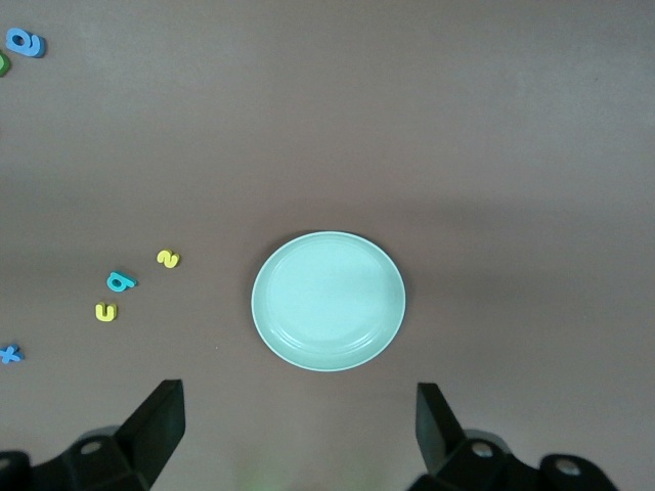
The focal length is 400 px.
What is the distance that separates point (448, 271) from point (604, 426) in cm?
37.9

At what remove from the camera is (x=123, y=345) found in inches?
21.35

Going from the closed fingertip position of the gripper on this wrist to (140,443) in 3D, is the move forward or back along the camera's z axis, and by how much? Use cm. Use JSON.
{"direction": "back", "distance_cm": 4.9}

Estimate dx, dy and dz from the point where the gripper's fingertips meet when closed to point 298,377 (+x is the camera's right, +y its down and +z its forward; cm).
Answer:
(-3.5, 12.8, 40.5)

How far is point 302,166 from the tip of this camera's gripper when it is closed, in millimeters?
350

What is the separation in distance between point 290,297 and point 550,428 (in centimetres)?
45.9

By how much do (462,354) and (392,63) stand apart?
39.8 cm

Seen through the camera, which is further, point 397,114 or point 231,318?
point 231,318

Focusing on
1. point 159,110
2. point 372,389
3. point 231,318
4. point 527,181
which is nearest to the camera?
point 159,110

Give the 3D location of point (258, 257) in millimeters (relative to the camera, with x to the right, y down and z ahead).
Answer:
(-92, 13, 510)

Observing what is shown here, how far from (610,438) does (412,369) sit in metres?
0.35

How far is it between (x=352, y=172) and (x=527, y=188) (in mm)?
222

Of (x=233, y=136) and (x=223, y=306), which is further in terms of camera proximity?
(x=223, y=306)

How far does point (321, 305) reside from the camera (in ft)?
1.74

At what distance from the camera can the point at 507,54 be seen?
1.462 ft

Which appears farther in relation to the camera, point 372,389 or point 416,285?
point 372,389

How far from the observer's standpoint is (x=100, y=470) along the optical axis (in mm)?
94

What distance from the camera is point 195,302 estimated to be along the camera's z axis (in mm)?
526

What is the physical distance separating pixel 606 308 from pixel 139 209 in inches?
25.15

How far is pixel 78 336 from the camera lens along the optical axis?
0.54m

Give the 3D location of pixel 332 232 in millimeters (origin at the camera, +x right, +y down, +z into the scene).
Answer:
(2, -17, 476)

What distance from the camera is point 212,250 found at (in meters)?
0.51

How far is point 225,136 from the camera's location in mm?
462

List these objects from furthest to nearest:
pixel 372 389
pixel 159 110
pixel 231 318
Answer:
pixel 372 389 > pixel 231 318 > pixel 159 110

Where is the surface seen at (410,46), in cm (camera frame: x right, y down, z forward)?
(9.0, -22.4, 44.0)

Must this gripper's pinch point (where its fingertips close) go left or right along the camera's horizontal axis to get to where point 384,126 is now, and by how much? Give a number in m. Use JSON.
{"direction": "right", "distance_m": 0.075}

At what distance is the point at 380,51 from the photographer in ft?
1.44
